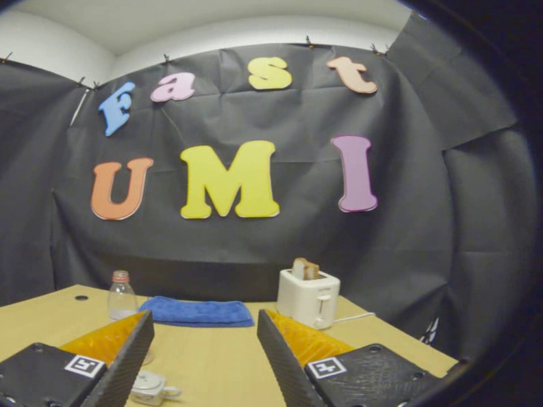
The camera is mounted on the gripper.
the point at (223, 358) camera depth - 38.4 cm.
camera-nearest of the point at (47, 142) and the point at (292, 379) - The point at (292, 379).
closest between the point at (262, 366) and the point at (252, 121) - The point at (262, 366).
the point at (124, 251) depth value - 76.5 cm.
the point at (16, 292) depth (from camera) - 40.8 cm.
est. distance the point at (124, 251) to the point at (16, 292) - 63.1 cm.
